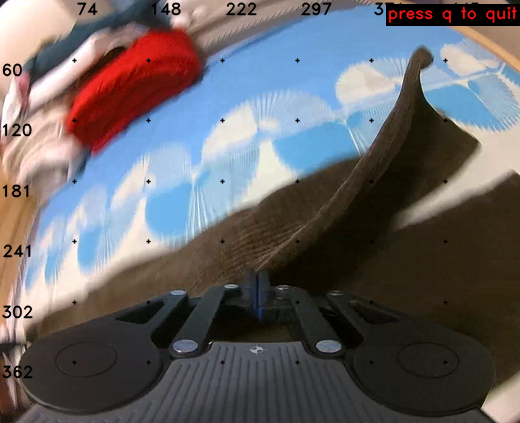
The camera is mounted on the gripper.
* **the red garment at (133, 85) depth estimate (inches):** 25.8
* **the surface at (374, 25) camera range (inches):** 21.1
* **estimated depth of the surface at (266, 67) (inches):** 23.8
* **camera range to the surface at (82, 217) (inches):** 24.7
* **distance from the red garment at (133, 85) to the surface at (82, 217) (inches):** 18.6
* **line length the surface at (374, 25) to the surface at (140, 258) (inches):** 36.8
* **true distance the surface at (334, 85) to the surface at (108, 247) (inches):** 24.6
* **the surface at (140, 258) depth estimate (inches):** 16.4
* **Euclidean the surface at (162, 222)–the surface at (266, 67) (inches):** 20.4
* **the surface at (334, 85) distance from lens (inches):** 17.6
